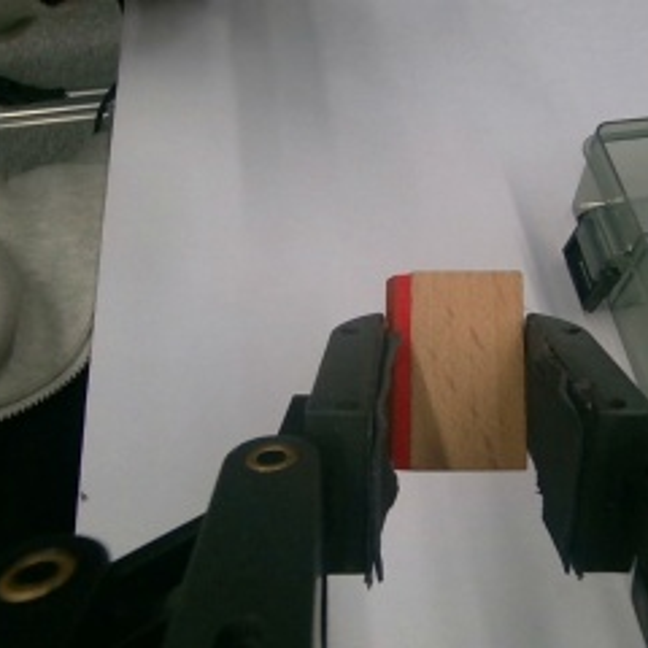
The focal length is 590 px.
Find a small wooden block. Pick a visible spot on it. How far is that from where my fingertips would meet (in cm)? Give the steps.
Where the fingertips would meet: pixel (453, 358), depth ≈ 11.2 cm
Small wooden block: pixel (452, 309), depth ≈ 8.8 cm
Forward = object depth - fingertip depth = 8.8 - 11.2 = -2.4 cm
Right of the fingertips ≈ -0.2 cm
Down from the fingertips ≈ -0.9 cm
Distance = √(forward² + right² + down²) = √((-2.4)² + (-0.2)² + (-0.9)²) = 2.6 cm
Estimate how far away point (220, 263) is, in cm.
22.4
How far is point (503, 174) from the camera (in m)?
0.24
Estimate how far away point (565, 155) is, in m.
0.25
